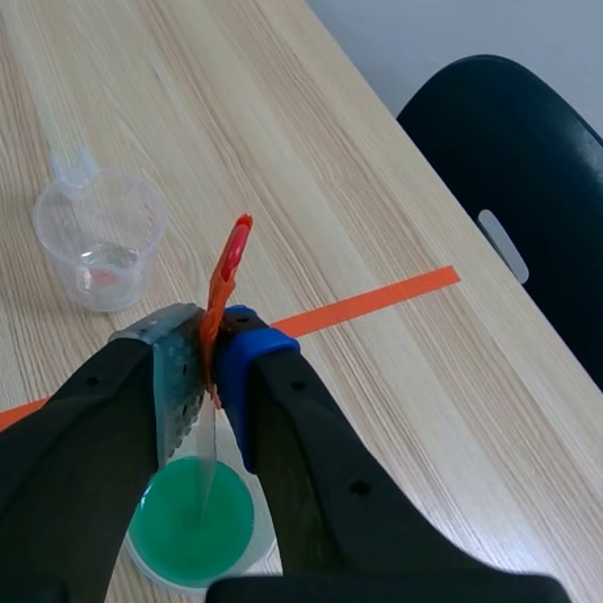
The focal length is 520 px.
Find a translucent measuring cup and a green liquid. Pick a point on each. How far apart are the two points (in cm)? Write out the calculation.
Translucent measuring cup: pixel (100, 220), depth ≈ 46.3 cm
Green liquid: pixel (188, 545), depth ≈ 34.9 cm
Offset across the image ≈ 26.0 cm
Depth offset = 46.3 − 34.9 = 11.4 cm
Straight-line distance = √(offset across the image² + depth offset²) = √(26.0² + 11.4²) = 28.4 cm
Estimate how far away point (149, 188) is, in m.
0.409
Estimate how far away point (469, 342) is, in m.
0.482
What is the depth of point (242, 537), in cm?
34.7
